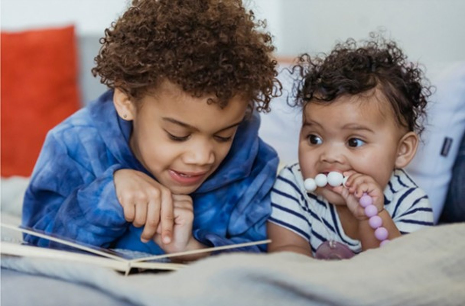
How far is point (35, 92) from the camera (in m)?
1.72
